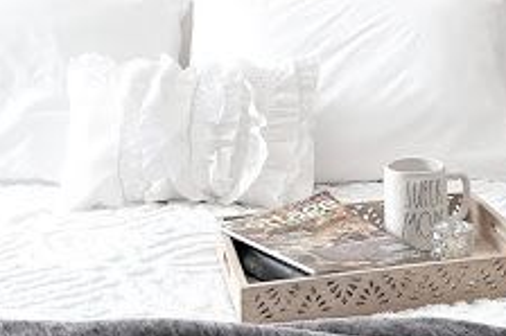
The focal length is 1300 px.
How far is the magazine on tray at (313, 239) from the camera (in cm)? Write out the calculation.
Edge pixels: (223, 222), (429, 256)
True size ≈ 29.5 cm
Size in the image = sqrt((429 - 223)^2 + (256 - 222)^2) = 209 px
Depth = focal length * true size / size in the image = 1300 * 29.5 / 209 = 183.5 cm
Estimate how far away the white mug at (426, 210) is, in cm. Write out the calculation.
Edge pixels: (425, 158), (425, 251)
True size ≈ 13.3 cm
Size in the image = 251 - 158 = 93 px
Depth = focal length * true size / size in the image = 1300 * 13.3 / 93 = 185.9 cm
